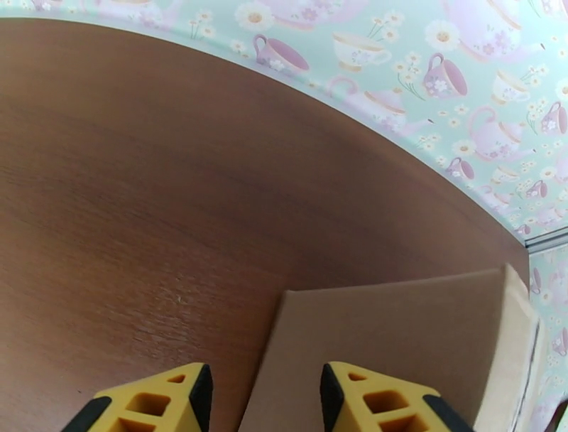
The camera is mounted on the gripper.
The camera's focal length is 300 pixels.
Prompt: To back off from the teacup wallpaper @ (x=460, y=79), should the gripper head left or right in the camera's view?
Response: Left.

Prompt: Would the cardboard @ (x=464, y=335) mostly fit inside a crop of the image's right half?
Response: Yes.

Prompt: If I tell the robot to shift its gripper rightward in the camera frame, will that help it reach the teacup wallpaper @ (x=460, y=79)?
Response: Yes.

